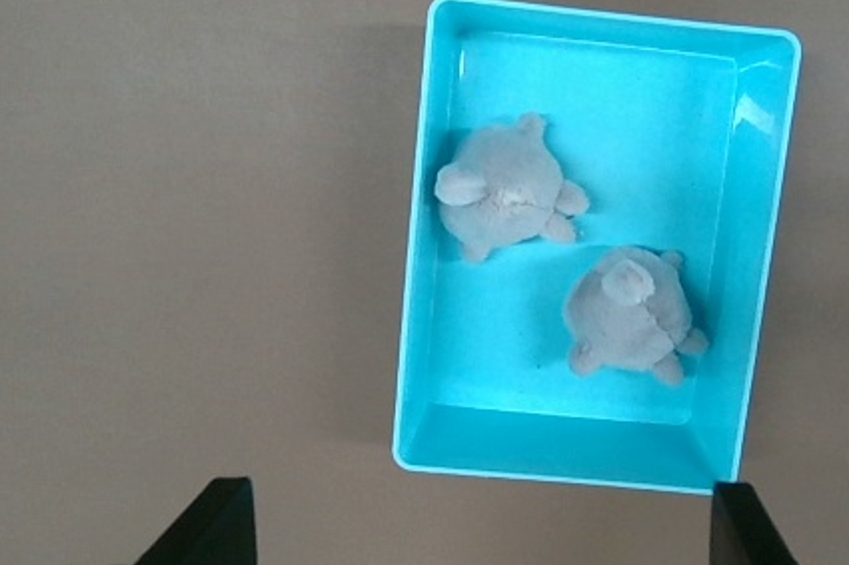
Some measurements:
From the gripper's perspective, how far above or below its aim is the plush toy at (x=506, y=194) in millimeters?
=> Approximately 57 mm up.
Project the fingertip-to-plush toy at (x=506, y=194) vector onto the approach axis: how long is it in millimeters?
=> 379 mm or so.
